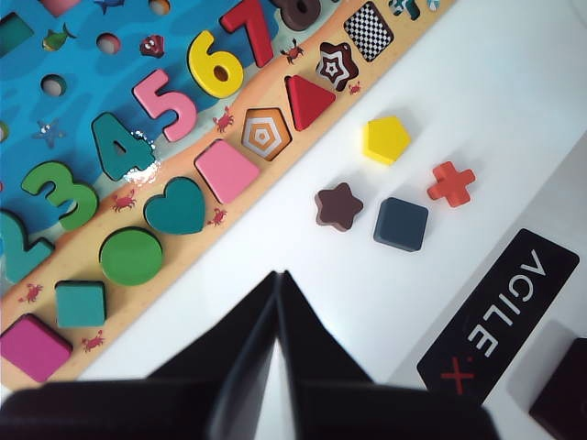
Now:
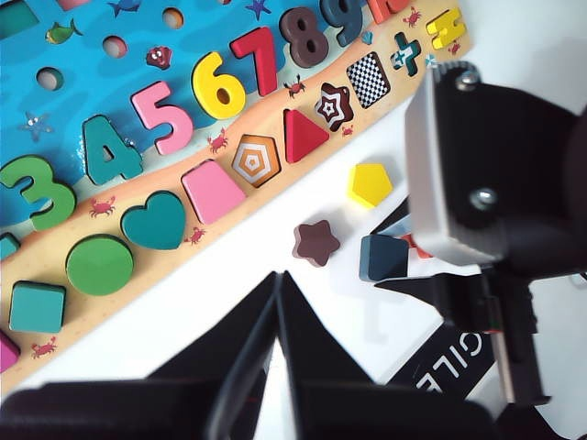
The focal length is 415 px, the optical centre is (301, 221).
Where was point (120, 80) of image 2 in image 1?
[119, 75]
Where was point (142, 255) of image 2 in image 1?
[170, 242]
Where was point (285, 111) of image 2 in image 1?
[286, 78]
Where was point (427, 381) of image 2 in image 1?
[479, 333]
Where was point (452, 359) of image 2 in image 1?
[503, 307]
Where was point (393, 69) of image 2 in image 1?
[394, 15]
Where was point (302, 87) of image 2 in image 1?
[300, 51]
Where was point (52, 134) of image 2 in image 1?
[65, 138]
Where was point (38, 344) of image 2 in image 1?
[88, 338]
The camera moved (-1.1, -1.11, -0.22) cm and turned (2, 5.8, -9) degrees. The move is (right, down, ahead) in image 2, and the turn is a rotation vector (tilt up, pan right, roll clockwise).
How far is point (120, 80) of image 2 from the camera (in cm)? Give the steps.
Same point in image 1: (119, 75)
Lens distortion: small
Corrected for the turn = (119, 75) rotated by (-2, -5.8, 9) degrees = (95, 54)
Disparity in y = 54 − 80 = -26 px
Pixels from centre = 54 − 221 = -167 px
Depth = (focal length × move down − pixels from centre × move ahead) ÷ disparity = (415 × (-1.11) − (-167) × (-0.22)) ÷ (-26) = (-460.65 − 36.74) ÷ (-26) = -497.39 ÷ (-26) = 19.1 cm
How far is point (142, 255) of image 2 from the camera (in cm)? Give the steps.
Same point in image 1: (170, 242)
Lens distortion: small
Corrected for the turn = (170, 242) rotated by (-2, -5.8, 9) degrees = (119, 233)
Disparity in x = 119 − 142 = -23 px
Pixels from centre = 119 − 301 = -182 px
Depth = (focal length × move right − pixels from centre × move ahead) ÷ disparity = (415 × (-1.1) − (-182) × (-0.22)) ÷ (-23) = (-456.5 − 40.04) ÷ (-23) = -496.54 ÷ (-23) = 21.6 cm
